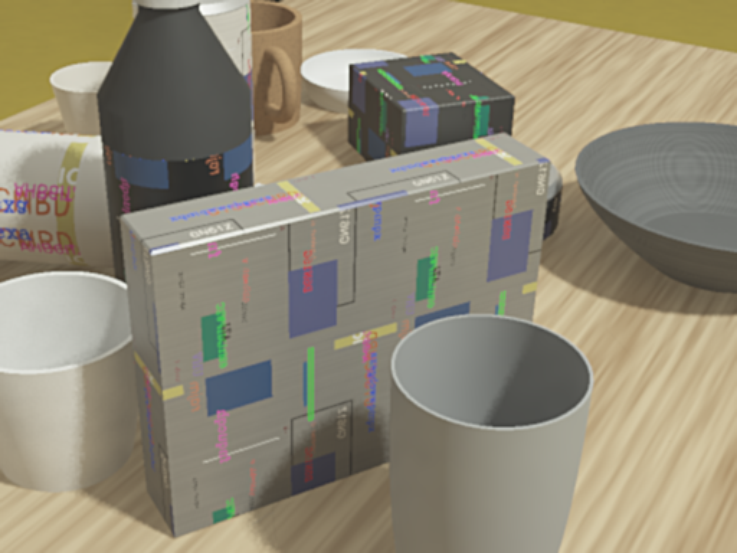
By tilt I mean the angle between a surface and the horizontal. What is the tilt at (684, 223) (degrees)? 0
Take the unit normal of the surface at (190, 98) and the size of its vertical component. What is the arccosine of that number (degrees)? 60
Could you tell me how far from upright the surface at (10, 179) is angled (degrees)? 41
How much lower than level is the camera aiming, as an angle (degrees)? 30
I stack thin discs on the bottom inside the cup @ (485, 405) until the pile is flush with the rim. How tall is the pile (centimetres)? 8.8
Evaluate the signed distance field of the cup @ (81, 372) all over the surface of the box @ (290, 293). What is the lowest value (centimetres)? 0.9
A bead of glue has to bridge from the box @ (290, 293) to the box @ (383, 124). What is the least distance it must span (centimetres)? 19.8
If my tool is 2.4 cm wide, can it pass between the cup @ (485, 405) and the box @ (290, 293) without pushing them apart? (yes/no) Yes.
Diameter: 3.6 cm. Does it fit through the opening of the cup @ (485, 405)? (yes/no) Yes.
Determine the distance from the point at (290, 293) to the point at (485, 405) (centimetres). 8.5
